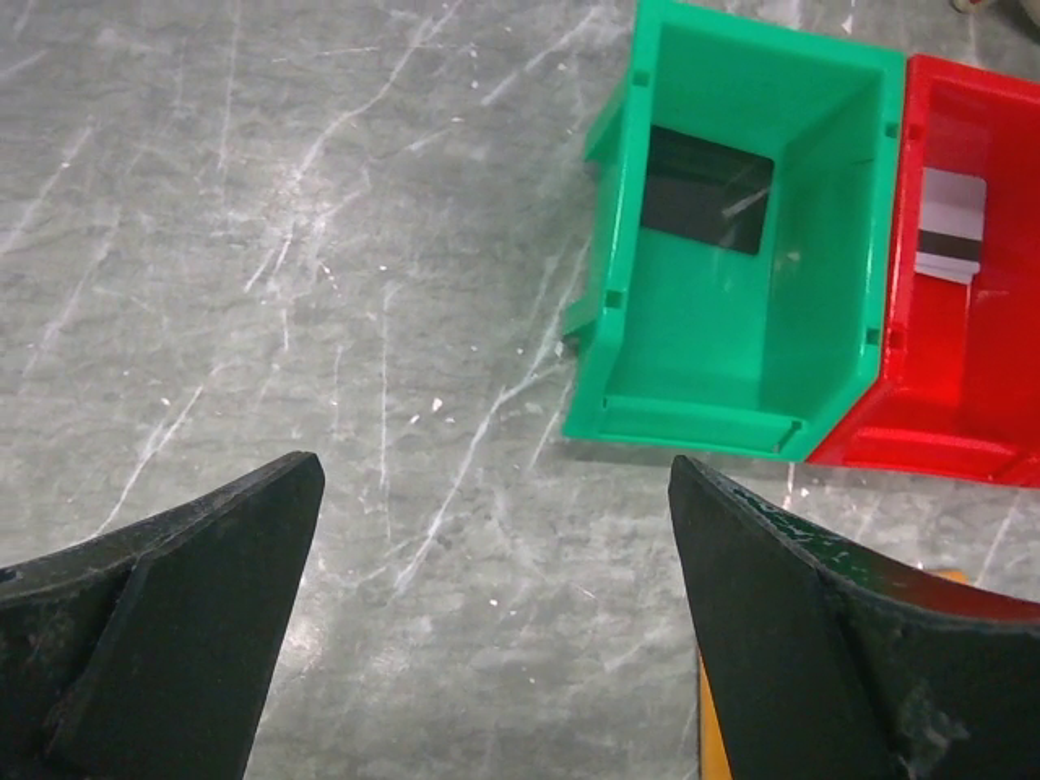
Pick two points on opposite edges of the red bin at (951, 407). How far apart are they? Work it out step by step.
True span ~ 18.4 cm
Opposite edges: (924, 472), (969, 66)
Span in the image = sqrt((969 - 924)**2 + (472 - 66)**2) = 408 px
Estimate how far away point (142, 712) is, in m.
0.080
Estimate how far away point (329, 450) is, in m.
0.306
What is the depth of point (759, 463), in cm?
33.7
